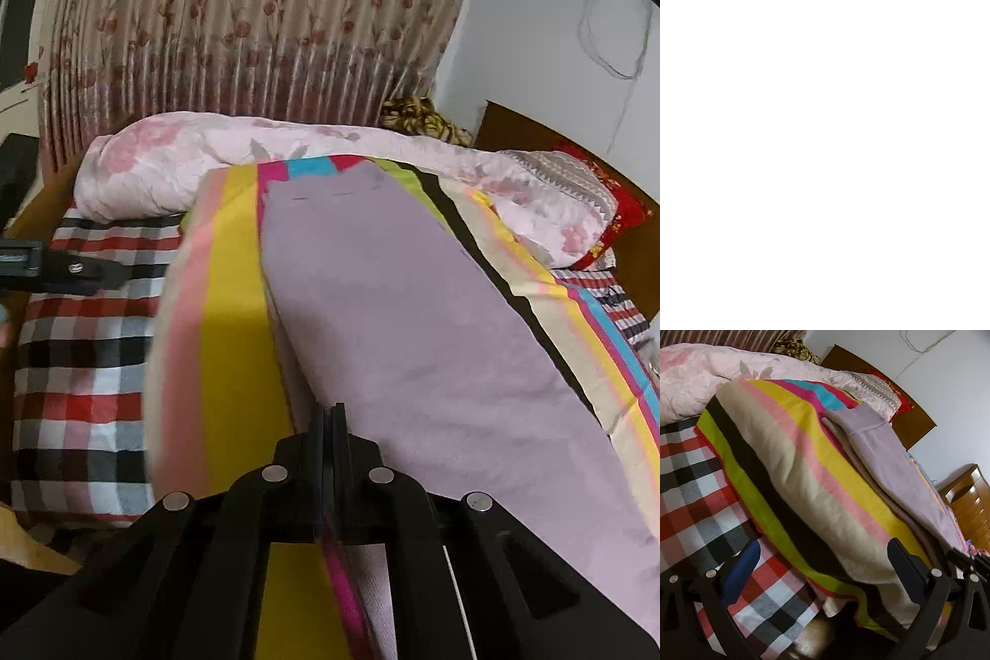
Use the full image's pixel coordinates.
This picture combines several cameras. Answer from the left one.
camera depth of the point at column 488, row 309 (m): 0.232
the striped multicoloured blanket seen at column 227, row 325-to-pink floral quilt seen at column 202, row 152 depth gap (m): 0.369
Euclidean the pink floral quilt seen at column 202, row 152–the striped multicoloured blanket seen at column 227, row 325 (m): 0.569
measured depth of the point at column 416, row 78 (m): 1.580
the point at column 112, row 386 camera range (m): 0.334
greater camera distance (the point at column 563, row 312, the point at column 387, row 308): point at column 563, row 312
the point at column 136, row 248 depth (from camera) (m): 0.489
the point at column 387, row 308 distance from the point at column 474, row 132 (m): 2.096
